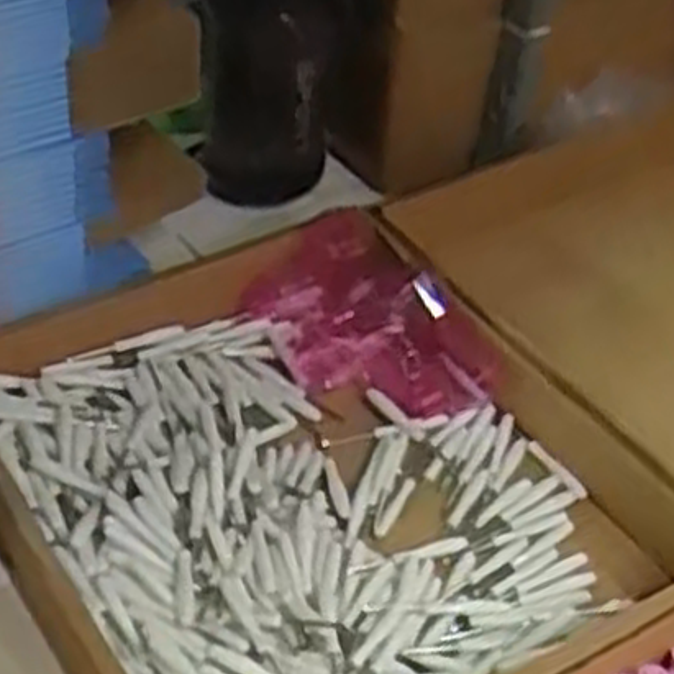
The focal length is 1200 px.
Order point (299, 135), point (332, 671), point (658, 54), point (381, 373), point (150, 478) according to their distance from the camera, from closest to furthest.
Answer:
point (332, 671), point (150, 478), point (381, 373), point (299, 135), point (658, 54)

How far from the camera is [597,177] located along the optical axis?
0.981 m

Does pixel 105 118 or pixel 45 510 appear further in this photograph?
pixel 105 118

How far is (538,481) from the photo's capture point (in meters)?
0.776

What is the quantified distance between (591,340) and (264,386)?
0.873 ft

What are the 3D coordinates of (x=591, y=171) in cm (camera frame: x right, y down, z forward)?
(19.9, -12.9, 98.3)

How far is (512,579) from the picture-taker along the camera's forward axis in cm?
71.6

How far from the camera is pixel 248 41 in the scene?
35.92 inches

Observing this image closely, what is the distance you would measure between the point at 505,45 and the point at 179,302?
0.319m

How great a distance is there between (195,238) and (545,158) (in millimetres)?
284

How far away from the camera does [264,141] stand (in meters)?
0.930

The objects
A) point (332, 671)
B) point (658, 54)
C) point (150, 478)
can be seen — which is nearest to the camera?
point (332, 671)

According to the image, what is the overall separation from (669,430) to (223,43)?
0.444m

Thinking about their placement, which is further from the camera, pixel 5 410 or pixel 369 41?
pixel 369 41

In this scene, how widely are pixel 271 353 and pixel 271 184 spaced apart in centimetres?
16.0

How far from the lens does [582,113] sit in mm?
1007

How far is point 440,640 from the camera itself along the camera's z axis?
667 mm

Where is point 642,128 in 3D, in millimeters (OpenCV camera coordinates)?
(243, -165, 1002)

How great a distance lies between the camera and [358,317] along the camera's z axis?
0.861 metres

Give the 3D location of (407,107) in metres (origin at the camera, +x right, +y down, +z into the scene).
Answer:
(0.054, -0.179, 0.965)

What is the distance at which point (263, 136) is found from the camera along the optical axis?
0.933 m

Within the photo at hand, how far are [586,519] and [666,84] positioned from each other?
1.406 ft

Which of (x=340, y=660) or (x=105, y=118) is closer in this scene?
(x=340, y=660)
